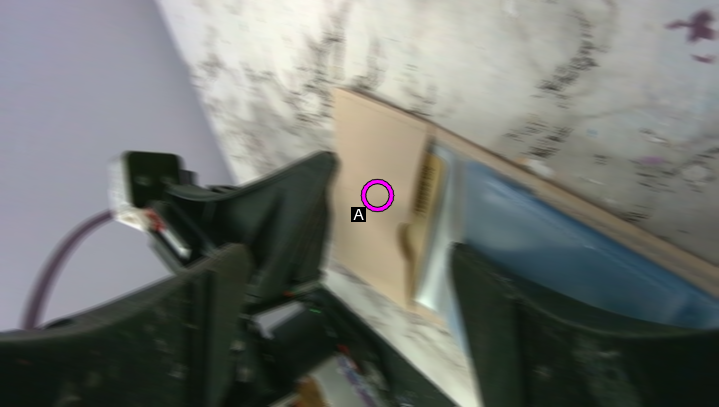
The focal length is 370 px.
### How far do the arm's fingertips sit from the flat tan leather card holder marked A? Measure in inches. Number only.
1.3

